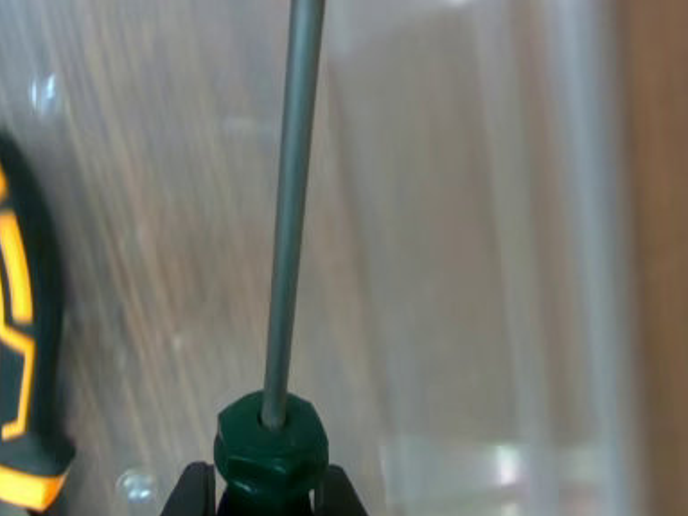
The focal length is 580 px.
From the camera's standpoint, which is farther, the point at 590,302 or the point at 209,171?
the point at 590,302

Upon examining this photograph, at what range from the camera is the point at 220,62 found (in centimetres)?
17.1

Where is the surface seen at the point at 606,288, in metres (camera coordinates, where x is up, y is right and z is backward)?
(-0.010, 0.087, -0.208)

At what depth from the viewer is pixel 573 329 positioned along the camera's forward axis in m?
0.21

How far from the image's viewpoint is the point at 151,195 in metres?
0.17

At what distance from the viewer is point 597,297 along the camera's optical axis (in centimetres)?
20.8

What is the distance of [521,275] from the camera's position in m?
0.20

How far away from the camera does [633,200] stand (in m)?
0.21

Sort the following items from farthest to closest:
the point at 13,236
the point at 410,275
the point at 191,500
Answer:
the point at 410,275
the point at 13,236
the point at 191,500

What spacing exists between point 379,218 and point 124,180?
7.9 cm

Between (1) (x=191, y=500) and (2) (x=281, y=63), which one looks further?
(2) (x=281, y=63)

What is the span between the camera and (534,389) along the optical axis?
20.7cm

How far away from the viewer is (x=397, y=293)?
0.629ft

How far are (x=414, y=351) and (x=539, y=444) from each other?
58 millimetres

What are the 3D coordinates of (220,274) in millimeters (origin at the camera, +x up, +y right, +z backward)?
(-5, -39, -178)

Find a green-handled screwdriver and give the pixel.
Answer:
(286, 227)

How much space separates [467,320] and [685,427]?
92mm

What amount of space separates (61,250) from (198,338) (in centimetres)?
5.0
